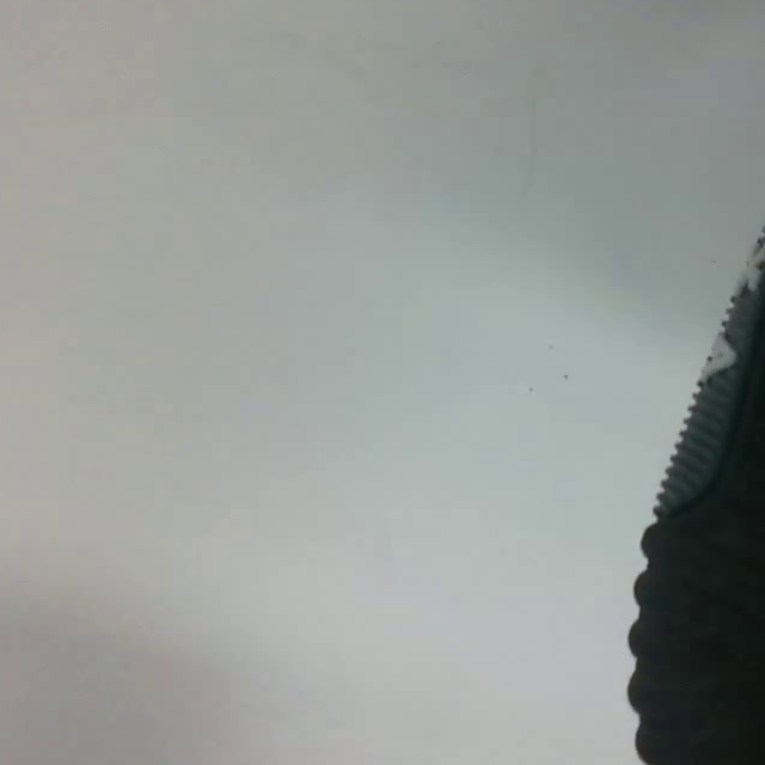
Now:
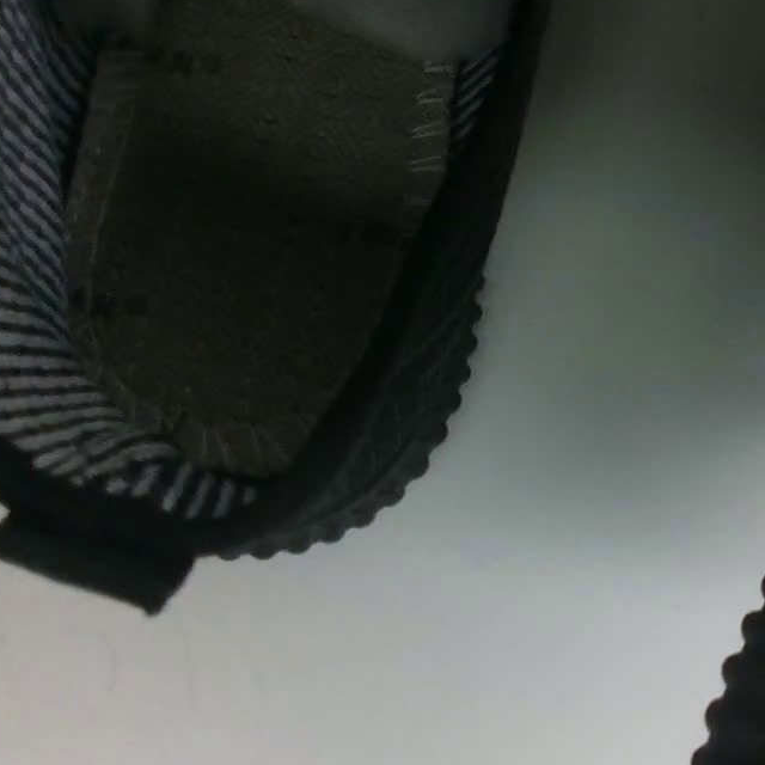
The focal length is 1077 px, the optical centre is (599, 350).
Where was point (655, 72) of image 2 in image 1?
out of view
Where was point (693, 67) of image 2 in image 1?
out of view
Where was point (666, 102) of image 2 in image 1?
out of view
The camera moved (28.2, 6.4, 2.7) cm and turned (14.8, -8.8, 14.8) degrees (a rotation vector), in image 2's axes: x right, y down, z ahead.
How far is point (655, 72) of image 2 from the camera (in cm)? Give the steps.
Match in image 1: out of view, so can't triangulate
Depth ≈ 24.4 cm
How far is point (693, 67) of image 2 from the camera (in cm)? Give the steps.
Match in image 1: out of view, so can't triangulate
Depth ≈ 24.5 cm
